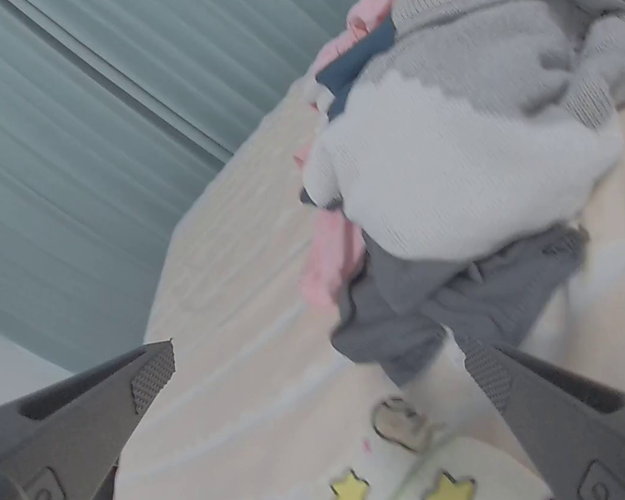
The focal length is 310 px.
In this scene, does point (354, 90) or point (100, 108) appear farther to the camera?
point (100, 108)

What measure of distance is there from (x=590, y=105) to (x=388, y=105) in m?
0.10

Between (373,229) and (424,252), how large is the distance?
0.03 m

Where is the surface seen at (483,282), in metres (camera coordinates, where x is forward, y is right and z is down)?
(0.151, 0.088, 0.019)

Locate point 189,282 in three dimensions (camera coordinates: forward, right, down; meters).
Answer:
(0.603, -0.242, 0.069)

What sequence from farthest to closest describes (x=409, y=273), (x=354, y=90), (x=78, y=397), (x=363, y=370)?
(x=363, y=370) → (x=354, y=90) → (x=409, y=273) → (x=78, y=397)

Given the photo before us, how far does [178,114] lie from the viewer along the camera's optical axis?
3.302 ft

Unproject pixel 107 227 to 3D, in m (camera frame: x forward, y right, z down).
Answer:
(1.215, -0.891, -0.069)

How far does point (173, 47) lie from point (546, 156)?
1.19 metres

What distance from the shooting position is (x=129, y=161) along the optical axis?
108.4 cm

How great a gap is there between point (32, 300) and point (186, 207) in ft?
3.33

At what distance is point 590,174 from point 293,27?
1.17m

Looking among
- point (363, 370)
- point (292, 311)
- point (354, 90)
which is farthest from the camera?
point (292, 311)

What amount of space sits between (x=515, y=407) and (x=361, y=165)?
0.411 feet

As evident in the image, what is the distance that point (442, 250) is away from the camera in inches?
5.38

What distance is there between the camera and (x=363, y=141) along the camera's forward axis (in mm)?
156

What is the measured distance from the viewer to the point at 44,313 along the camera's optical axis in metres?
1.33

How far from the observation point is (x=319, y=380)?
23.0 cm

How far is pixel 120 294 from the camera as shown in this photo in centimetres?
141.4

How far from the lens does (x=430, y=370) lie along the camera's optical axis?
0.560 feet

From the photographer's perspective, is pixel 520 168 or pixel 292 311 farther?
pixel 292 311

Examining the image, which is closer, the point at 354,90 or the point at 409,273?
the point at 409,273

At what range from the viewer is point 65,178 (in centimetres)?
105.0
